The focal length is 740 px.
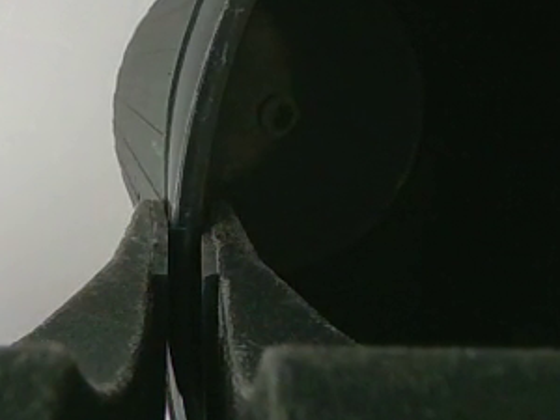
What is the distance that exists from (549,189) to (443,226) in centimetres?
3.3

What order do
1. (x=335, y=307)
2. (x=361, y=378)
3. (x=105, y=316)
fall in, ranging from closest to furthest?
(x=361, y=378), (x=105, y=316), (x=335, y=307)

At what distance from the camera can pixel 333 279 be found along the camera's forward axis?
239mm

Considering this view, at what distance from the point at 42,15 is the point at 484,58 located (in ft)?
1.48

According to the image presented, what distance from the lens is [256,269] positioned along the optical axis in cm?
10.7

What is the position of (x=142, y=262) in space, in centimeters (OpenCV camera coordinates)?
(-2.0, 0.8, 10.9)

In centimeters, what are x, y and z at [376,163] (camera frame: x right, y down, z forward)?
(3.0, -1.5, 24.1)

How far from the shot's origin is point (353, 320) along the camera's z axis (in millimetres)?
231

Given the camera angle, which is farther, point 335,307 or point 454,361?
point 335,307

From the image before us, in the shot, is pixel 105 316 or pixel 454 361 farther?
pixel 105 316

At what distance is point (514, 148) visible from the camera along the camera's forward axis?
9.09 inches

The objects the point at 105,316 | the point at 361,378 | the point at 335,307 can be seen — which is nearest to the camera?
the point at 361,378

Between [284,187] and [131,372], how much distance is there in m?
0.16

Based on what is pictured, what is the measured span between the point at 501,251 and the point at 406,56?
0.07 meters

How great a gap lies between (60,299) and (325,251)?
782 mm

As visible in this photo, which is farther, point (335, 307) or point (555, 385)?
point (335, 307)

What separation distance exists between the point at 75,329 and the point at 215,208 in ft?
0.17

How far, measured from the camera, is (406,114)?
239mm

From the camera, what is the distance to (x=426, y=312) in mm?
231

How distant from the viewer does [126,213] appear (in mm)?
833

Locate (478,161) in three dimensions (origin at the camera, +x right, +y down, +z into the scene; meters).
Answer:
(0.061, -0.016, 0.236)

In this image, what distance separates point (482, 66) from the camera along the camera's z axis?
227 mm

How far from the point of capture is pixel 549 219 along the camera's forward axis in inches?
8.96
